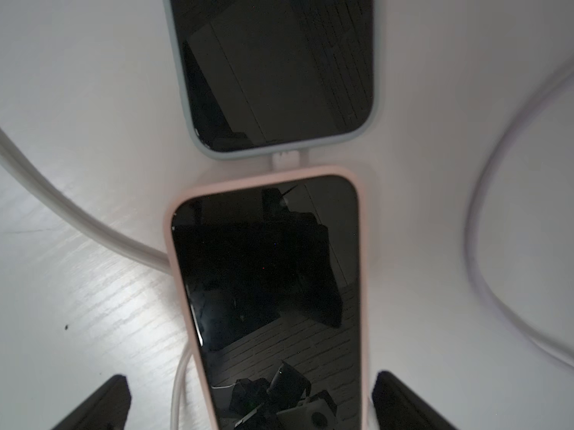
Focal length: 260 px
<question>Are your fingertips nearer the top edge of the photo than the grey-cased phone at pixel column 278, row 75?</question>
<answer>no</answer>
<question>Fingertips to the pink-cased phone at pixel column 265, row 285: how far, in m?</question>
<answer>around 0.034 m</answer>
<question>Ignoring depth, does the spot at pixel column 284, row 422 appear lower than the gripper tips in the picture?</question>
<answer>yes</answer>
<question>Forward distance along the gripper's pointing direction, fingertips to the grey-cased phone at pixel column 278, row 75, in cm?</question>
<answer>around 4.9 cm</answer>
